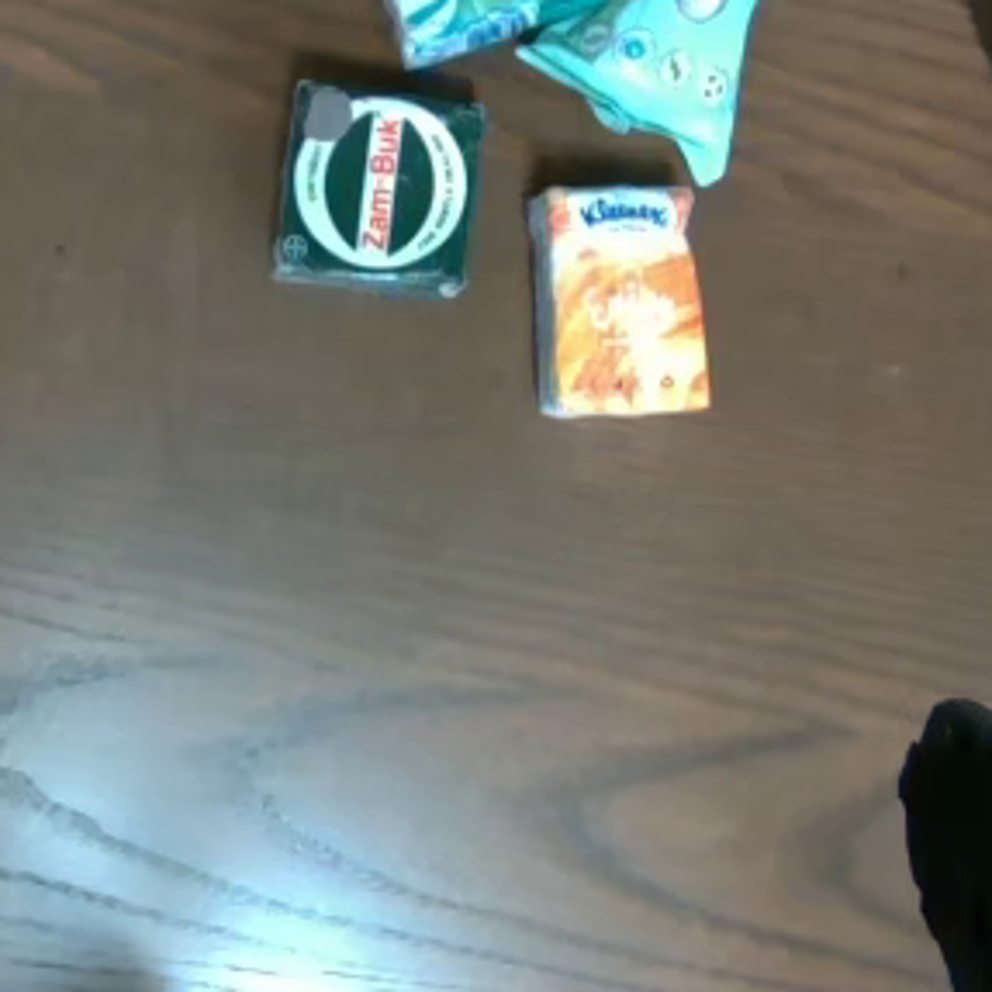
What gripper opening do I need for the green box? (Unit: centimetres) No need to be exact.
A grasp on the green box requires a jaw opening of about 6 cm.
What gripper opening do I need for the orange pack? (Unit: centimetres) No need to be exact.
A grasp on the orange pack requires a jaw opening of about 5 cm.
